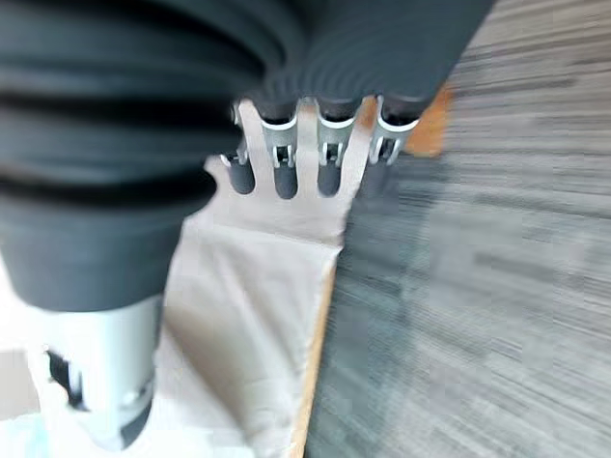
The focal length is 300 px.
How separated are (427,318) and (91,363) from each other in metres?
0.659

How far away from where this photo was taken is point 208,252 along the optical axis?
343mm

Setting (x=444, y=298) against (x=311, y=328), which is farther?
(x=444, y=298)

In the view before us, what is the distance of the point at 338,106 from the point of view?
0.122m

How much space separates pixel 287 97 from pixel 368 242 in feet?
2.183

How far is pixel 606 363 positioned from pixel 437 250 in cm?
29.8

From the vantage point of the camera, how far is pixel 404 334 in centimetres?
65.9

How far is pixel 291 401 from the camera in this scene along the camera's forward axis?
46.6 centimetres

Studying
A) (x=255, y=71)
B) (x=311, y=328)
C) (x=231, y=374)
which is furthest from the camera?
(x=311, y=328)

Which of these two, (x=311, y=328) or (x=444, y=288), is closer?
(x=311, y=328)

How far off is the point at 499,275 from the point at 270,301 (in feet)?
1.393

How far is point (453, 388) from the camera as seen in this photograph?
1.956 ft

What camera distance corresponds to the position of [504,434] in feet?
1.775

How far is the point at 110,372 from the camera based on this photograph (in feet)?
0.228

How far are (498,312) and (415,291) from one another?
14.8cm

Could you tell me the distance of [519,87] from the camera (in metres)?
0.551

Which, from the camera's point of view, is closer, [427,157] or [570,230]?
[570,230]

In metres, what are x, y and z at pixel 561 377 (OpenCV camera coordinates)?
(0.417, 0.242, 0.500)

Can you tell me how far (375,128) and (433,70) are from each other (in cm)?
4.7

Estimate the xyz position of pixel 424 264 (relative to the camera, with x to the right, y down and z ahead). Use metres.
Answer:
(0.246, 0.074, 0.642)

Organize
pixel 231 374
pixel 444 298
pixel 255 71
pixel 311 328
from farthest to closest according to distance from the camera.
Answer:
pixel 444 298, pixel 311 328, pixel 231 374, pixel 255 71

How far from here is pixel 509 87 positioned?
0.561 m

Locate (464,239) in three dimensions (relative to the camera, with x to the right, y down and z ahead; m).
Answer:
(0.304, 0.021, 0.597)
